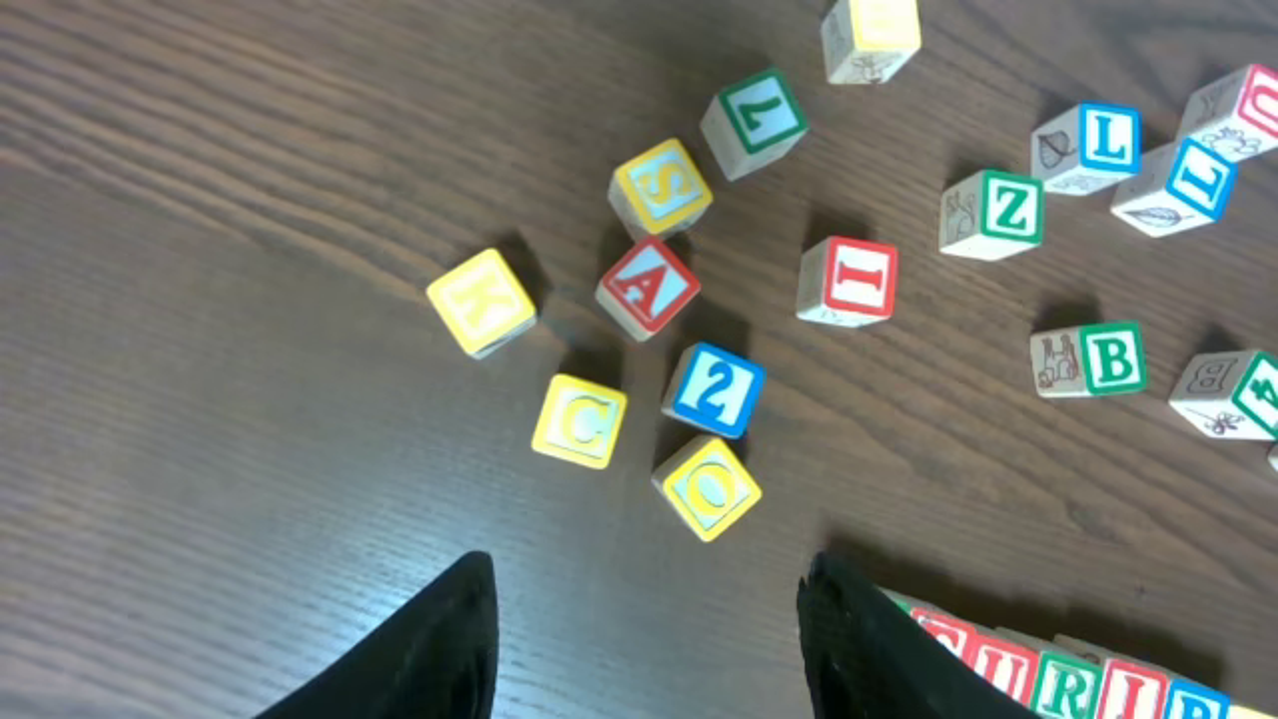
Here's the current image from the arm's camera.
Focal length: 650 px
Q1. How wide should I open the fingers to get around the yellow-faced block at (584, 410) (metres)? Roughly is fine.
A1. Something like 0.03 m.

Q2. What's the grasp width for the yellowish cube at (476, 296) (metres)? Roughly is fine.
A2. It measures about 0.03 m.

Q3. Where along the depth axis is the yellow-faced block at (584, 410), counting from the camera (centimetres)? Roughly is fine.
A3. The depth is 24 cm.

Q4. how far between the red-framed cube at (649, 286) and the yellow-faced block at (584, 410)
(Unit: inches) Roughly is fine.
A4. About 2 in.

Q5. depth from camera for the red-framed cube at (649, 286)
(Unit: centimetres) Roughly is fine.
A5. It's about 25 cm away.

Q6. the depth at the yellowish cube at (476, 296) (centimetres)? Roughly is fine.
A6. Close to 24 cm.

